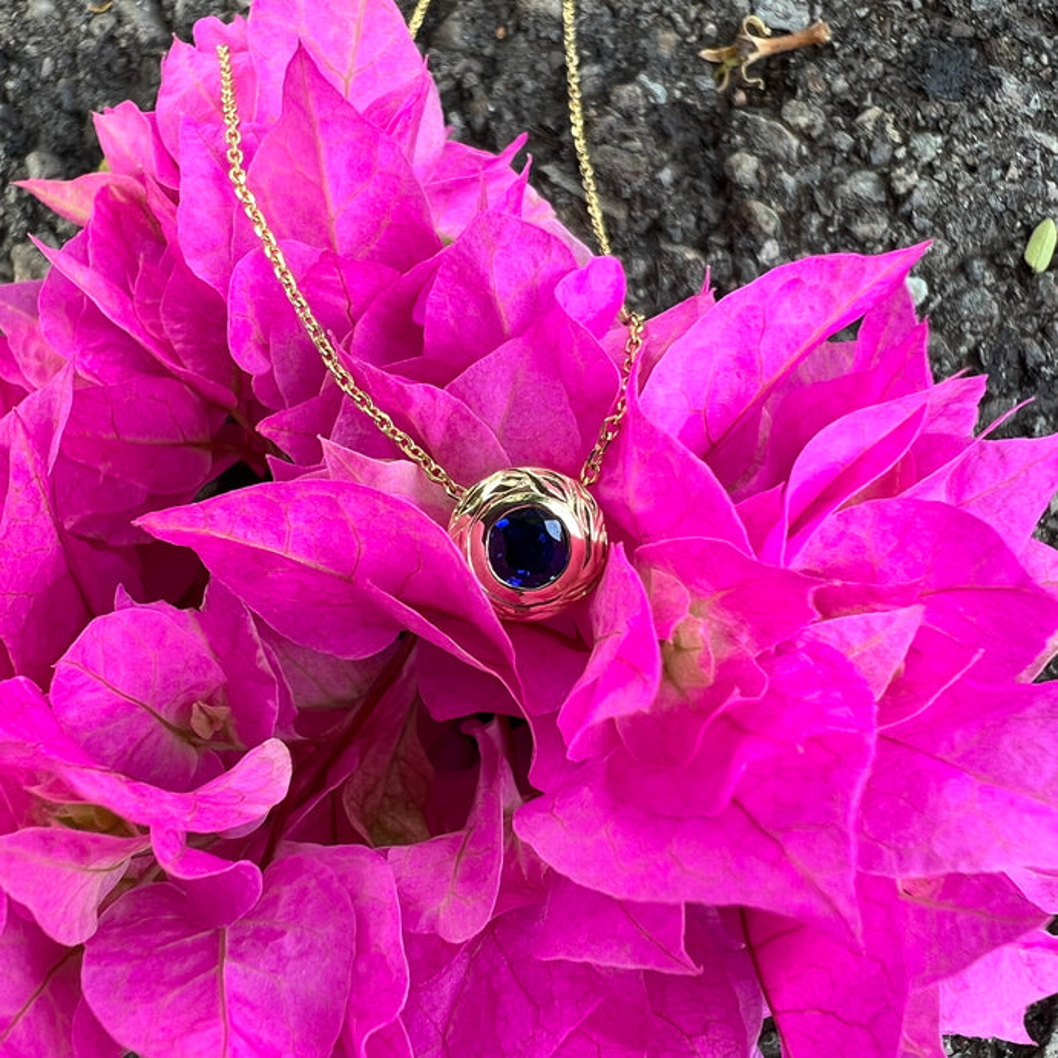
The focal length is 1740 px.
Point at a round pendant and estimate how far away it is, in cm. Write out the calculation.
Position in the image: (531, 540)
Endpoints: (476, 485), (584, 594)
Size in pixels = √((584 − 476)² + (594 − 485)²) = 153 px
Physical size ≈ 1.1 cm
Distance = focal length × physical size ÷ size in pixels = 1740 × 1.1 ÷ 153 = 12.5 cm
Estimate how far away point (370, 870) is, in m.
0.120
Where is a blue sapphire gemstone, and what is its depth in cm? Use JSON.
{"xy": [528, 548], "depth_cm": 12.3}
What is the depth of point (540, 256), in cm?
12.6
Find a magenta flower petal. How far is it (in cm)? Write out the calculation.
Position in the image: (341, 568)
Endpoints: (151, 515), (506, 638)
Size in pixels = √((506 − 151)² + (638 − 515)²) = 376 px
Physical size ≈ 2.5 cm
Distance = focal length × physical size ÷ size in pixels = 1740 × 2.5 ÷ 376 = 11.6 cm
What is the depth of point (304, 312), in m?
0.129
